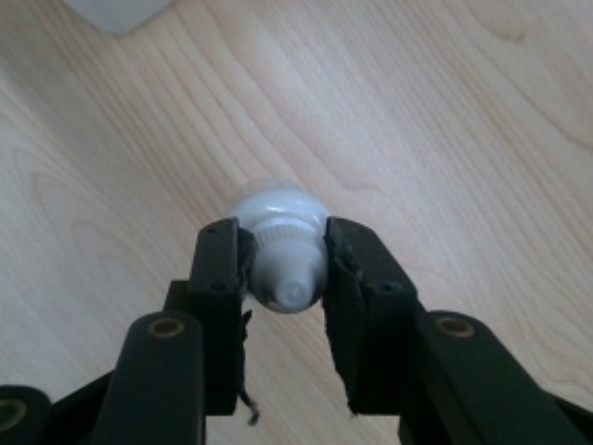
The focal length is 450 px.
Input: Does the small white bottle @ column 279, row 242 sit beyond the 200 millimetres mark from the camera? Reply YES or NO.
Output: NO
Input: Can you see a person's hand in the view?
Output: No, there is no person's hand in view.
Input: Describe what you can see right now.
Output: My black gripper fingers are closed around a small white bottle with a tapered cap, above a light wood-grain surface. Part of a pale, rounded object shows at the top left. Some dark, frayed material hangs from the inner sides of the fingers.
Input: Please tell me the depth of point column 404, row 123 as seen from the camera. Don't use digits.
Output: two hundred twenty-two millimetres
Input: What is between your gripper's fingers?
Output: A small white bottle with a tapered cap is between my gripper's fingers.
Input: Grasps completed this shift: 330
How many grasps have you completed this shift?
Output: I have completed 330 grasps this shift.
